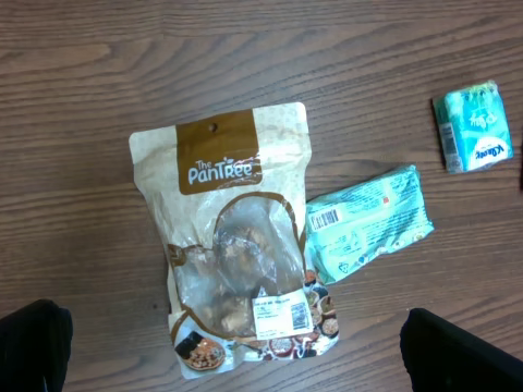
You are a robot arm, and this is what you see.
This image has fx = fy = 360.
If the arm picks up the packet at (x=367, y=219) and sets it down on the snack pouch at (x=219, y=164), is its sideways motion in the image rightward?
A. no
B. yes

A

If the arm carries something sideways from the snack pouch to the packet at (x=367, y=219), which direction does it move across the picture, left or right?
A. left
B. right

B

